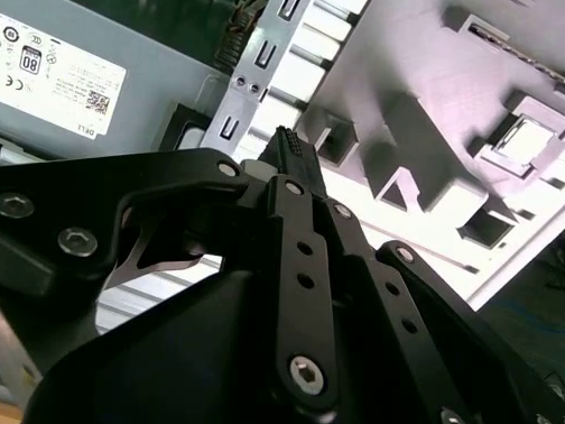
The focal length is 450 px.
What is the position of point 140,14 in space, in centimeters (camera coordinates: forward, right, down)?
(20.9, -7.0, -9.8)

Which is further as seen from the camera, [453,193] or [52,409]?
[453,193]

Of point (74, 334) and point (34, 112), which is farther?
point (34, 112)

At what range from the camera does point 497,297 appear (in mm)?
1698

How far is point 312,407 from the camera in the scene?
63mm

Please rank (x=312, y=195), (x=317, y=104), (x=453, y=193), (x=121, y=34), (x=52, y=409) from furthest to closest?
1. (x=317, y=104)
2. (x=453, y=193)
3. (x=121, y=34)
4. (x=312, y=195)
5. (x=52, y=409)

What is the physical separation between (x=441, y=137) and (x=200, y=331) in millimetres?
267

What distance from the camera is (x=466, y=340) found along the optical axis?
103 millimetres

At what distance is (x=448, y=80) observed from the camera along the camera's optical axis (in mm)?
360

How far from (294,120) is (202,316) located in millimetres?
323

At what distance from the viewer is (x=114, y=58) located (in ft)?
0.64

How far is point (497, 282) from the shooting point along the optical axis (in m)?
0.50

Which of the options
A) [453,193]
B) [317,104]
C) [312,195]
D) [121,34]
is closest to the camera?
[312,195]

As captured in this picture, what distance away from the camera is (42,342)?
69mm

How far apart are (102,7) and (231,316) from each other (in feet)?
0.57

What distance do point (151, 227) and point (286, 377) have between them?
57 millimetres

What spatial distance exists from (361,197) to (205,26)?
0.24 metres

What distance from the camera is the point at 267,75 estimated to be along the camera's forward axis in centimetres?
18.7

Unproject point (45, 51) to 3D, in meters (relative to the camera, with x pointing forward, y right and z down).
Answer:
(0.192, -0.108, -0.073)

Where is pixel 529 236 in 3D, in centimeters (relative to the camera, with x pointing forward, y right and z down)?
(46.4, 25.0, 2.4)

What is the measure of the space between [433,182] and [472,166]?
0.531 ft

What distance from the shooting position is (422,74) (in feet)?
1.17

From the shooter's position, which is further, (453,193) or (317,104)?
(317,104)
